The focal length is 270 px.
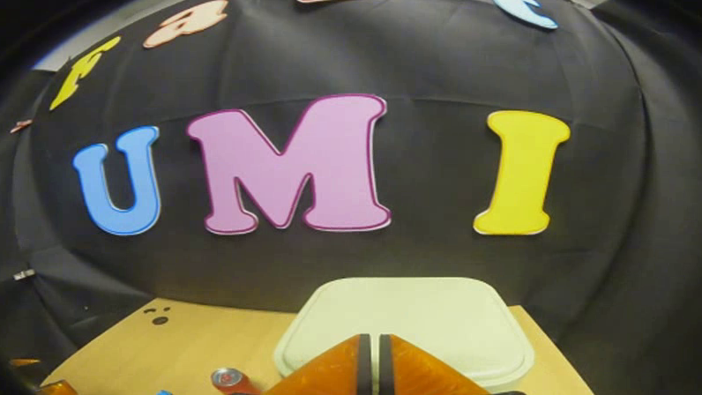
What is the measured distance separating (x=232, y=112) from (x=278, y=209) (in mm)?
233

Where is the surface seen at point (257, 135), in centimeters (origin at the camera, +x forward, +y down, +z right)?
(44.0, -13.2, -16.6)

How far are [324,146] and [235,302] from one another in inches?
19.75

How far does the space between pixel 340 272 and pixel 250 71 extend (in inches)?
19.39

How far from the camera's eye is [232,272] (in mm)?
557

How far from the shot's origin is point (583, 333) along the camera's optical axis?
0.450 meters

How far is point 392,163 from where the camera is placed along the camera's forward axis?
441mm

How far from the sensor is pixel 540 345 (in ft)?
1.248

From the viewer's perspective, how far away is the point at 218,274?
0.563 metres

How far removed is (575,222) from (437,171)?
1.176 ft

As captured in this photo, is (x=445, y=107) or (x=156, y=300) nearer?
(x=445, y=107)

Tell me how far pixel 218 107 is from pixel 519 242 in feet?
2.195

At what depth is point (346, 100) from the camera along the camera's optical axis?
0.411m

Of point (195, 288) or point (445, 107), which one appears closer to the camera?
point (445, 107)

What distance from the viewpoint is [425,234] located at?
18.80 inches

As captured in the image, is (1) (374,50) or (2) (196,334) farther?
(2) (196,334)

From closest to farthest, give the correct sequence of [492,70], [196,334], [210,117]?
[492,70]
[210,117]
[196,334]

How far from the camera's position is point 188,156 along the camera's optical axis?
459 mm

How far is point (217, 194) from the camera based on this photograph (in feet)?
1.585

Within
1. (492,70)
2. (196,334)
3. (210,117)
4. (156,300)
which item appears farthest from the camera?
(156,300)

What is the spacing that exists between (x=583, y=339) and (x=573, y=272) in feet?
0.997

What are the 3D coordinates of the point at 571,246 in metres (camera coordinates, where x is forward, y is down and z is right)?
(0.446, 0.096, 0.512)

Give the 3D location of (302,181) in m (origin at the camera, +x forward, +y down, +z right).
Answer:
(0.463, -0.034, -0.084)
